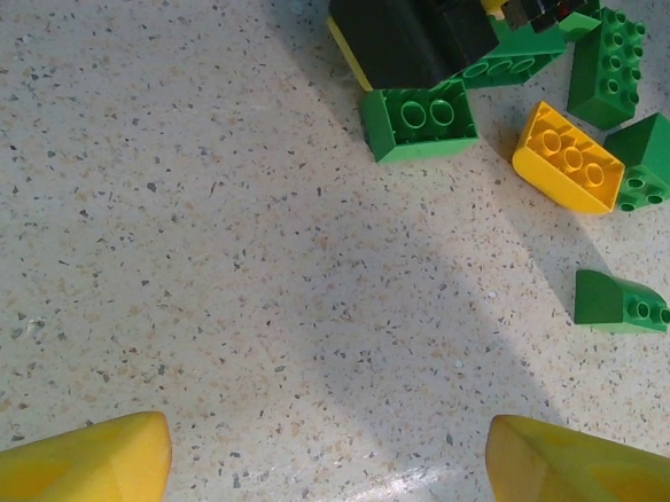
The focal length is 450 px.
### If an outpainting tool extended the scene outward past the green lego @ 613,304, away from the small green brick @ 411,125, which border would grow, right or left?
right

### Which way, right or left in the camera view, would the green lego @ 613,304 need to slide to close the horizontal gap with the small green brick @ 411,125?
left

